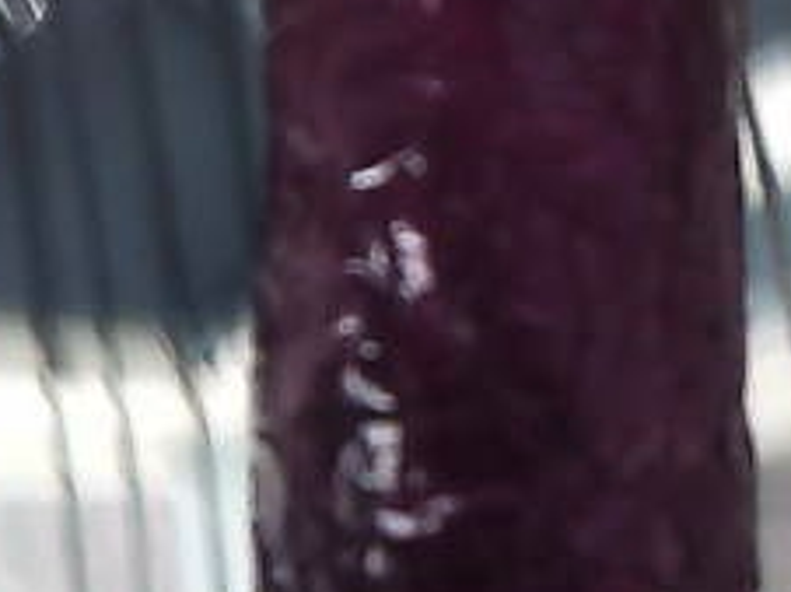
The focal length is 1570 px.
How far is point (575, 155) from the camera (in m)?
0.095
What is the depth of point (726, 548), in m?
0.104
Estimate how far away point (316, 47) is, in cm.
9.8
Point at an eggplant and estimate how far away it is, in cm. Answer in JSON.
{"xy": [512, 313], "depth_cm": 9.5}
